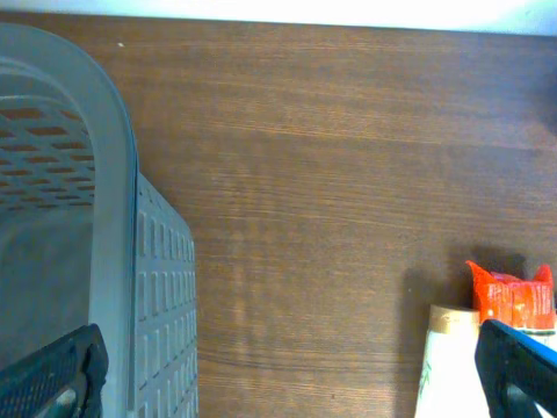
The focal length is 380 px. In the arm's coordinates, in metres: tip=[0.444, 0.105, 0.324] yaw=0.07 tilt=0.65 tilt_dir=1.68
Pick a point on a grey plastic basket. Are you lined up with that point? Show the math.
Grey plastic basket: at (58, 245)
Spot straight below the gripper: (300, 297)
Gap right in the image ~ -0.278 m
Gap up in the image ~ 0.054 m
Image right, in the arm's axes = (cos(yaw), sin(yaw)) = (cos(0.07), sin(0.07)) = (0.998, 0.070)
Image up, in the arm's axes = (-sin(yaw), cos(yaw)) = (-0.070, 0.998)
Move = gap right * image right + gap up * image up = -0.278 * (0.998, 0.070) + 0.054 * (-0.070, 0.998) = (-0.281, 0.034) m
New position = tip + move = (0.444, 0.105) + (-0.281, 0.034) = (0.163, 0.139) m
Length of the move = sqrt((-0.281)**2 + 0.034**2) = 0.283 m
Lined up (within 0.02 m)? 0.283 >= 0.02, so no
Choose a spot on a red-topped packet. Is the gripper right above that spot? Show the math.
Red-topped packet: at (515, 301)
Spot straight below the gripper: (300, 297)
Gap right in the image ~ 0.219 m
Gap up in the image ~ 0.001 m
Image right, in the arm's axes = (cos(yaw), sin(yaw)) = (cos(0.07), sin(0.07)) = (0.998, 0.070)
Image up, in the arm's axes = (-sin(yaw), cos(yaw)) = (-0.070, 0.998)
Move = gap right * image right + gap up * image up = 0.219 * (0.998, 0.070) + 0.001 * (-0.070, 0.998) = (0.218, 0.016) m
New position = tip + move = (0.444, 0.105) + (0.218, 0.016) = (0.662, 0.121) m
Length of the move = sqrt(0.218**2 + 0.016**2) = 0.219 m
Lined up (within 0.02 m)? 0.219 >= 0.02, so no
